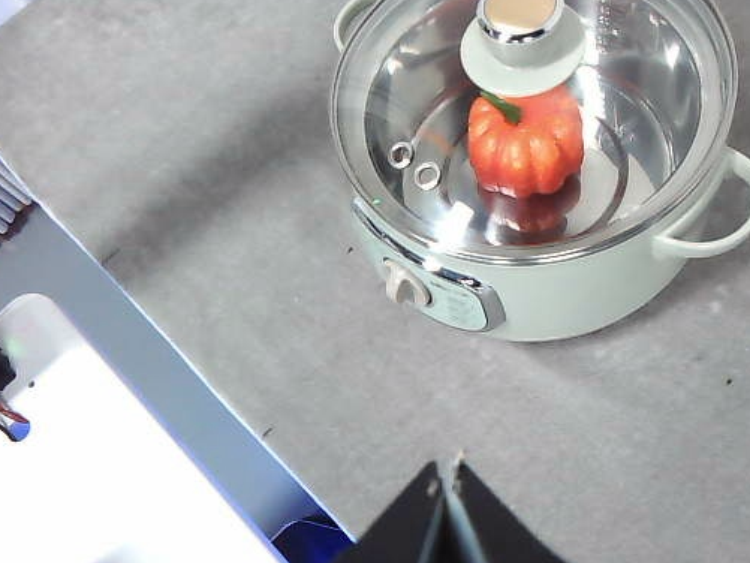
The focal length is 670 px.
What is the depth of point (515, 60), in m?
0.363
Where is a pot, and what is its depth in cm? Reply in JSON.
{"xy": [472, 259], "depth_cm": 37.3}
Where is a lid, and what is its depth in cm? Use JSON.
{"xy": [648, 69], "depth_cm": 44.8}
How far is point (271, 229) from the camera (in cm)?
56.4
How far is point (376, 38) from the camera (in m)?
0.452
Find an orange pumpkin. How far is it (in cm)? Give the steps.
Pixel: (526, 141)
Edge pixels: (468, 148), (582, 137)
Size in the image = sqrt((582 - 468)^2 + (148 - 137)^2) = 115 px
Physical size ≈ 7.3 cm
Distance from the camera = focal length * physical size / size in the image = 670 * 7.3 / 115 = 42.5 cm
